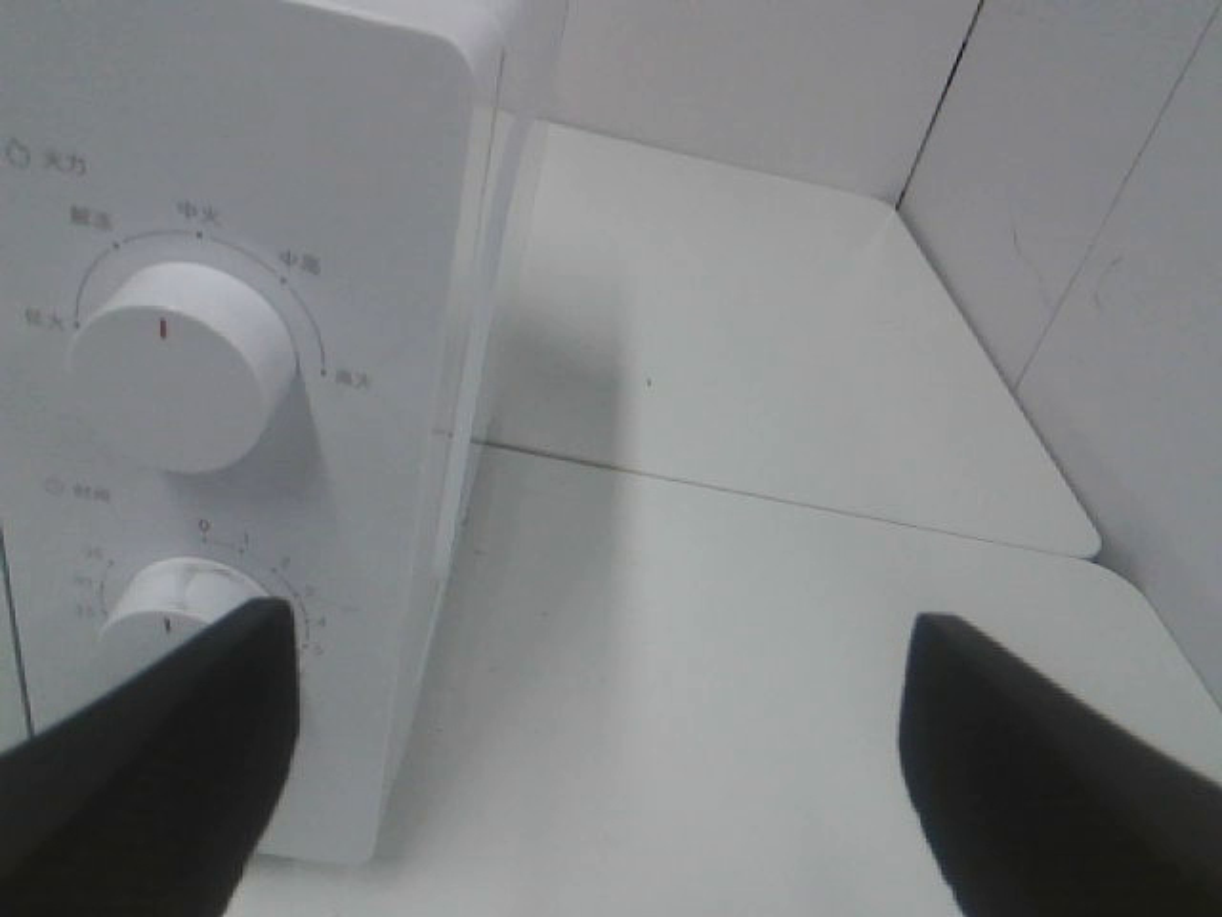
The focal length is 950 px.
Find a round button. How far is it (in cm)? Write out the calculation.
Pixel: (184, 363)
Opposite edges: (109, 444), (259, 294)
Size in the image = √((259 − 109)² + (444 − 294)²) = 212 px
Actual size ≈ 4.1 cm
Depth = focal length × actual size / size in the image = 950 × 4.1 / 212 = 18.4 cm
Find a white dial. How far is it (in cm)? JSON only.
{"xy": [176, 597], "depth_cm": 21.2}
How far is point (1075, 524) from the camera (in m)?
0.56
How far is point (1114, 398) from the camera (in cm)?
57.6
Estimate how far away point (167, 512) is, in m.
0.21
